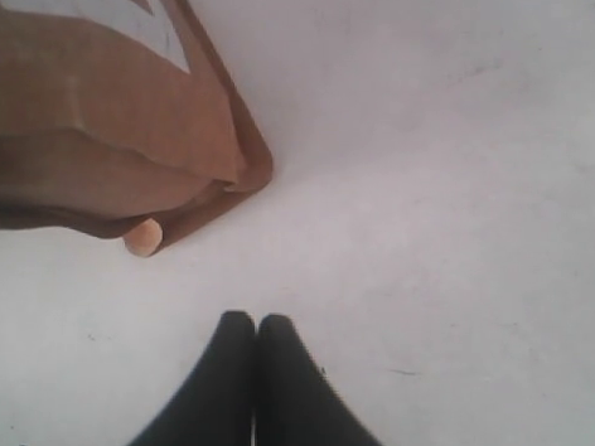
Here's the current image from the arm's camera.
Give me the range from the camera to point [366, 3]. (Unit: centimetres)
It's 21.6 centimeters away.
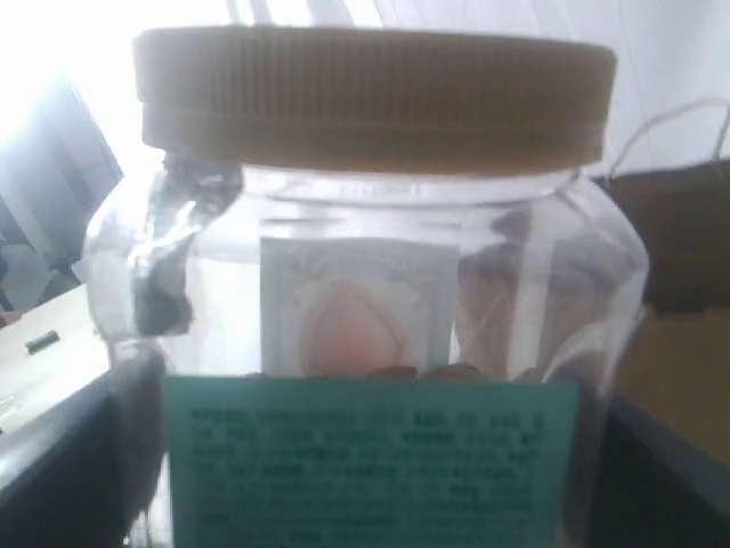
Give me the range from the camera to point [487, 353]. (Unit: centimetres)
It's 7.6 centimeters away.
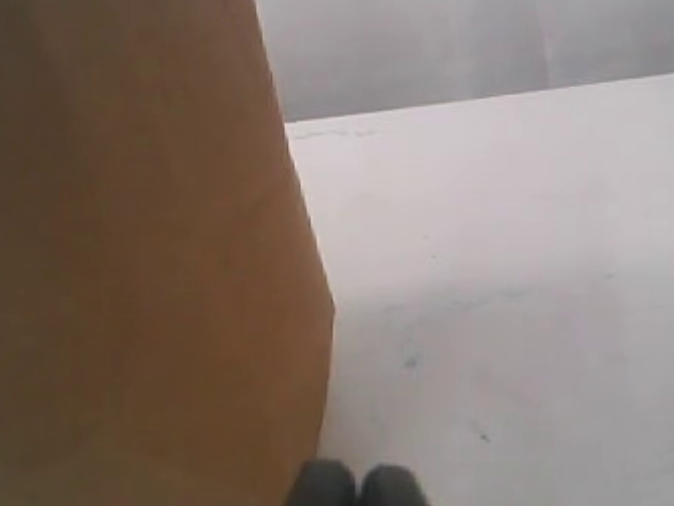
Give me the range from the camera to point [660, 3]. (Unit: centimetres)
It's 80.9 centimeters away.
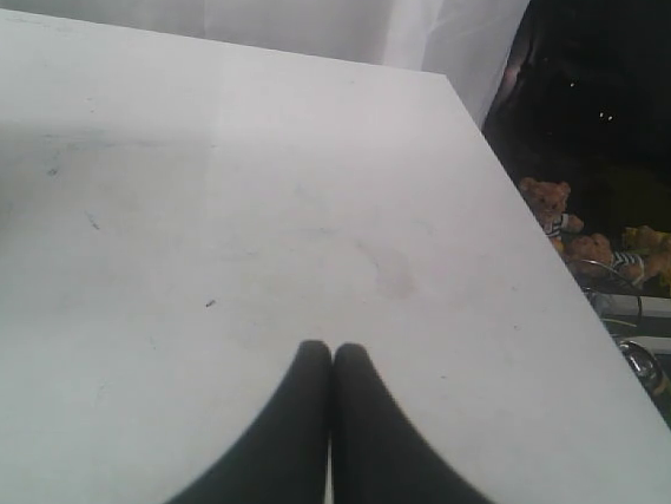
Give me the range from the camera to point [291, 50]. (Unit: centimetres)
It's 79.1 centimeters away.
